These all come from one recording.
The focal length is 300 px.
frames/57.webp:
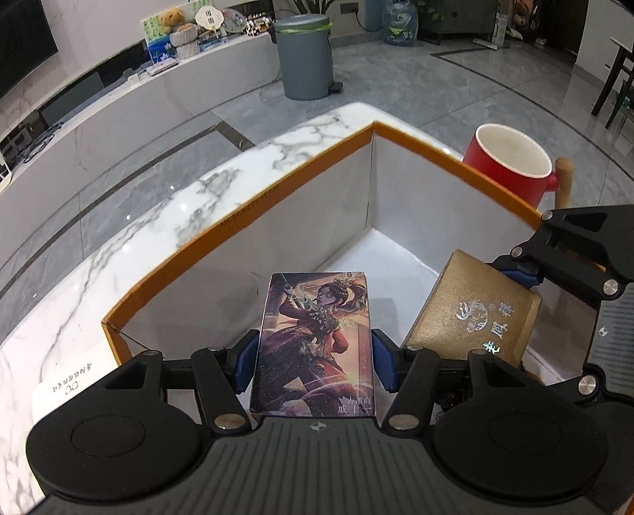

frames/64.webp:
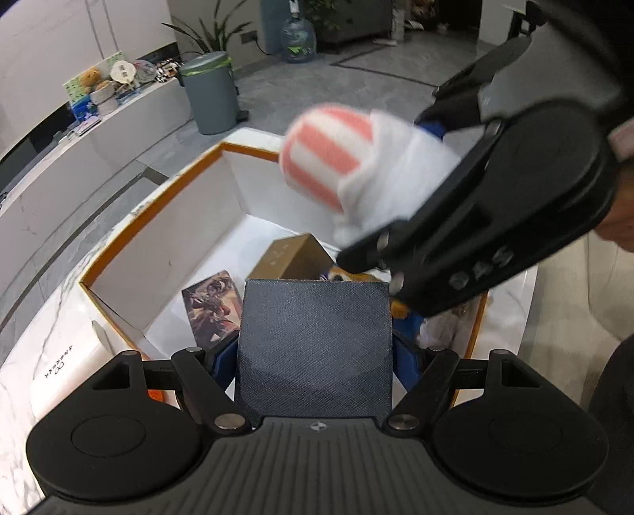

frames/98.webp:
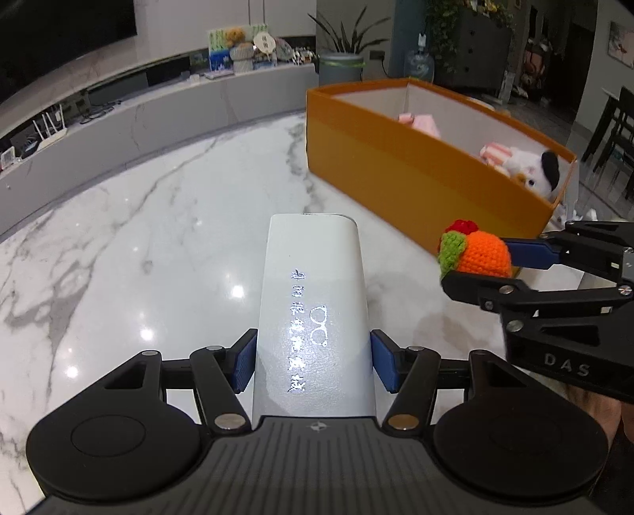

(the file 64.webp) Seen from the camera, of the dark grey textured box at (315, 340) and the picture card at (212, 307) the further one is the picture card.
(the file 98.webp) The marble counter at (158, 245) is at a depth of 29.8 cm.
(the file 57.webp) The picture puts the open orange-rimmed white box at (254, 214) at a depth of 16.5 cm.
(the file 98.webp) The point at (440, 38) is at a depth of 191.5 cm.
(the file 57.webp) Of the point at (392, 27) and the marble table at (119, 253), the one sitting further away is the point at (392, 27).
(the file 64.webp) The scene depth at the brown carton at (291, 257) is 27.1 cm.
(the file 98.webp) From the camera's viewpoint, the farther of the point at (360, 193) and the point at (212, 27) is the point at (212, 27).
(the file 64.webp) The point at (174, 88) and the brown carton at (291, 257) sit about 163.1 cm from each other.
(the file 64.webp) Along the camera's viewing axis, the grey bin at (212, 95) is 119.5 cm out.
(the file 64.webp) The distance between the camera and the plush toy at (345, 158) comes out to 11.8 cm.
